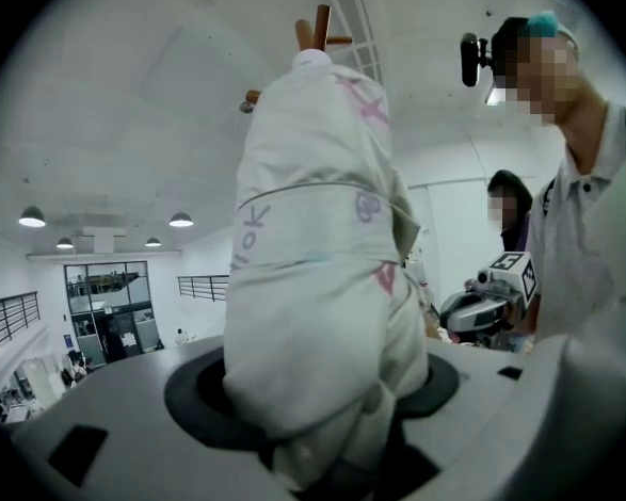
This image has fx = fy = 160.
Point column 207, row 164 vs point column 426, row 176, which is nearer the lens? Answer: Point column 426, row 176
From where the camera stands, is point column 452, row 158 or point column 196, row 299 closer? Answer: Point column 452, row 158
What's the camera depth reading for point column 217, row 147? Round it. Answer: About 250 cm
Point column 227, row 188 and point column 196, row 255: which of them is farther from the lens? Answer: Point column 196, row 255
